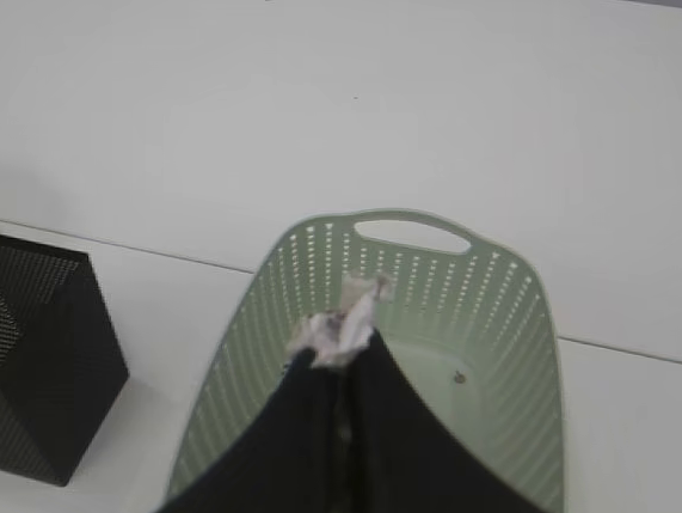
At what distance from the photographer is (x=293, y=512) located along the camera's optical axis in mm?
64

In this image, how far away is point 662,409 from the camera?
1.187ft

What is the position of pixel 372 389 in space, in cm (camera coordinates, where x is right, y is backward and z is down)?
(0.5, -9.3, 2.1)

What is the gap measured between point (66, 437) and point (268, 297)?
123 millimetres

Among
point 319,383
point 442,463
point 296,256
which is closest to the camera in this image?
point 442,463

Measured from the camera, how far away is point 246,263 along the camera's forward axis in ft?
1.43

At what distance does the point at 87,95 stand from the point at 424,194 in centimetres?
35.6

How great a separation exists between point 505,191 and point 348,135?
0.16 meters

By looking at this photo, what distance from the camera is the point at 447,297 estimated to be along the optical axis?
0.37 m

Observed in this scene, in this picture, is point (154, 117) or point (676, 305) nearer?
point (676, 305)

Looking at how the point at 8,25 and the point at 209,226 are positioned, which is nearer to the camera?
the point at 209,226

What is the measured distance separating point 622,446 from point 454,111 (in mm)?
355

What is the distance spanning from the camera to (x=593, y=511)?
1.048 ft

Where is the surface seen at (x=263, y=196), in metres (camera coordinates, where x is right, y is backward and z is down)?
(-0.065, -0.488, -0.050)

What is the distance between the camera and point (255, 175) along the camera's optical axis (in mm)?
508

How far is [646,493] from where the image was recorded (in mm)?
327

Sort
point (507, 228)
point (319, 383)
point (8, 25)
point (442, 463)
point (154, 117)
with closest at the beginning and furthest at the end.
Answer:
point (442, 463), point (319, 383), point (507, 228), point (154, 117), point (8, 25)

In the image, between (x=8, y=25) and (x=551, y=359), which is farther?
(x=8, y=25)

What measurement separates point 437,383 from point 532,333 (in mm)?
77

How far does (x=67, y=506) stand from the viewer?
0.31 meters

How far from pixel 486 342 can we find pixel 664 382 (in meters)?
0.12

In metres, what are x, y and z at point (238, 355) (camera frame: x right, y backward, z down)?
(-0.052, -0.301, 0.050)

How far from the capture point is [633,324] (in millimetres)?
409
